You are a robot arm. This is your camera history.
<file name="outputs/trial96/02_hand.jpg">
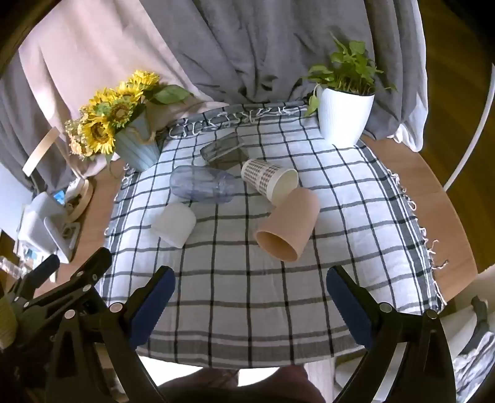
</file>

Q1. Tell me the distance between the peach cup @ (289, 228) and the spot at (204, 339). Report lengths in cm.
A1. Roughly 21.5 cm

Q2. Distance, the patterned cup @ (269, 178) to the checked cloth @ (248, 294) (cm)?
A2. Roughly 19.0 cm

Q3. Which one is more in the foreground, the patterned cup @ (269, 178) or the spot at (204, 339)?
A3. The spot at (204, 339)

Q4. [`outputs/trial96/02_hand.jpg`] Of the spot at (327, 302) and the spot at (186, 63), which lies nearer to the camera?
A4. The spot at (327, 302)

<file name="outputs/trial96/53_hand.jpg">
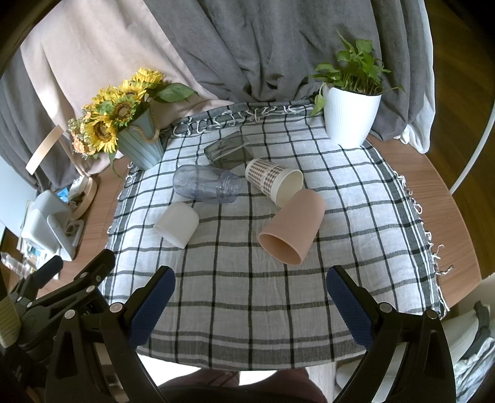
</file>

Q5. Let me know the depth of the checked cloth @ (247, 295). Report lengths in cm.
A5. Roughly 27.4 cm

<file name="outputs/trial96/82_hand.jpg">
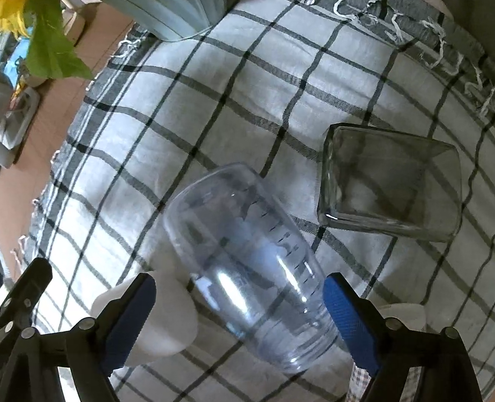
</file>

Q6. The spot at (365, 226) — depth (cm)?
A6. Roughly 12.0 cm

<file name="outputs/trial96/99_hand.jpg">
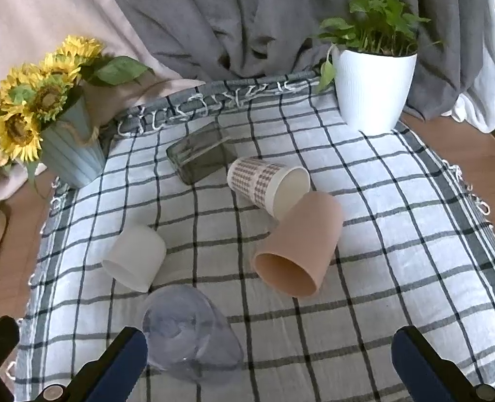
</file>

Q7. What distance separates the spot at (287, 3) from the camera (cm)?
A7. Roughly 44.5 cm

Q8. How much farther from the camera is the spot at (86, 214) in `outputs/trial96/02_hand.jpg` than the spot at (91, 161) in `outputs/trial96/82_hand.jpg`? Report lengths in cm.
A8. 24.7 cm

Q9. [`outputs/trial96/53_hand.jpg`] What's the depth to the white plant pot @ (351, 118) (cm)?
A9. Roughly 33.5 cm

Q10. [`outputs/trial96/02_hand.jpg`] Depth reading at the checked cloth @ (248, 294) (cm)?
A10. Roughly 27.5 cm

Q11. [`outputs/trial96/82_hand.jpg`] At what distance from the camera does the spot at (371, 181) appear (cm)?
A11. Roughly 13.5 cm

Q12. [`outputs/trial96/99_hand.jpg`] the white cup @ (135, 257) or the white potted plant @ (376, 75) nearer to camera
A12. The white cup

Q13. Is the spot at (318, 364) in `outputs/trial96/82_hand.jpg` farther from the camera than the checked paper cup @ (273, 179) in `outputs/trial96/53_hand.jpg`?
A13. No

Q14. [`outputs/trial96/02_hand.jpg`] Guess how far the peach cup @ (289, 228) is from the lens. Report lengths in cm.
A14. Roughly 25.3 cm

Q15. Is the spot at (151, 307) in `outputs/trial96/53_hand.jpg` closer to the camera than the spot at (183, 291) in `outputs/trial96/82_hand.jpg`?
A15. Yes

